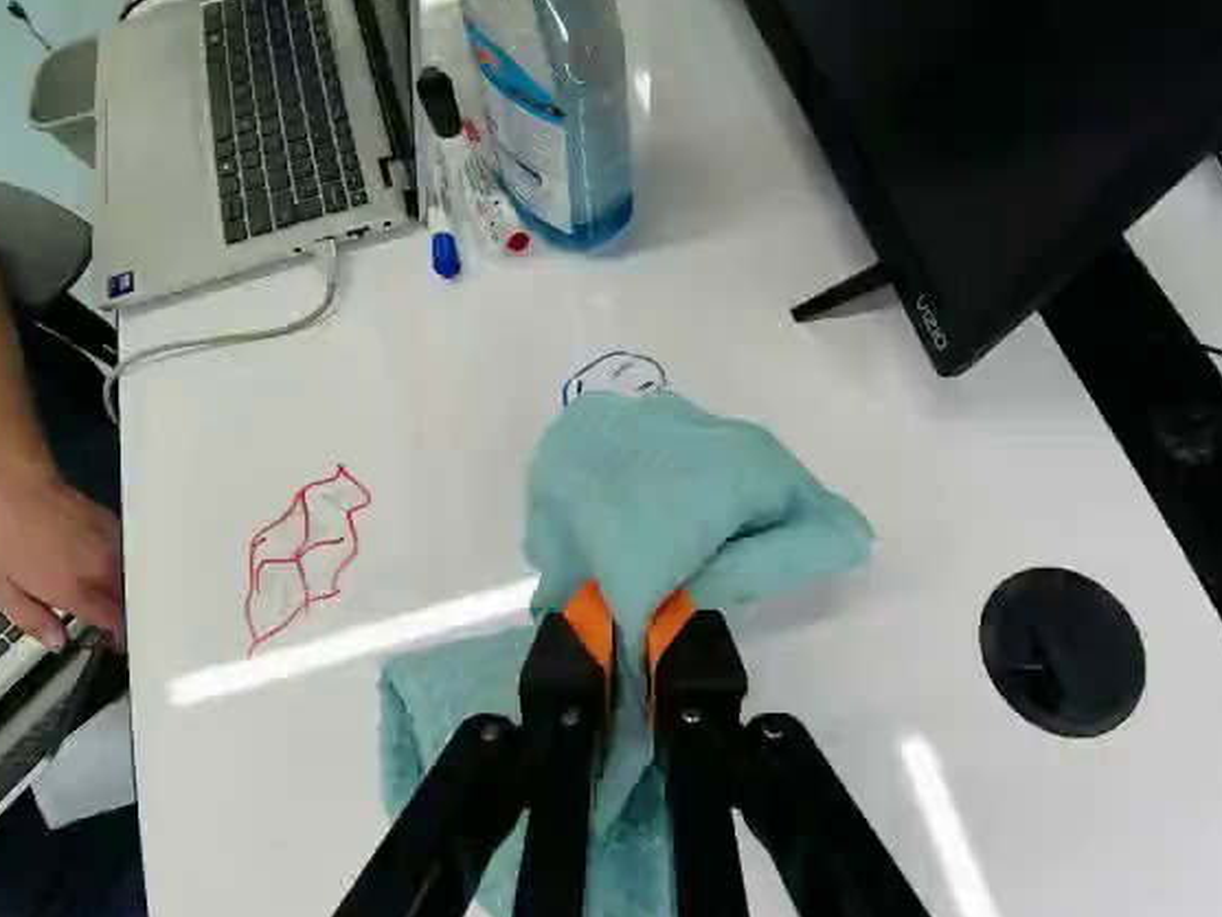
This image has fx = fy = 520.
Query: From the camera's view, does putting your hand on the left side of the red drawing and pushing move the red drawing toward the blue scribble?
Result: Yes
Query: To make the blue scribble bump the red drawing by a sideways shove, should the shove go leftward or rightward, as the camera sees it?
Result: Leftward
Query: If the picture were flipped upside down, would the red drawing be above the blue scribble?
Result: Yes
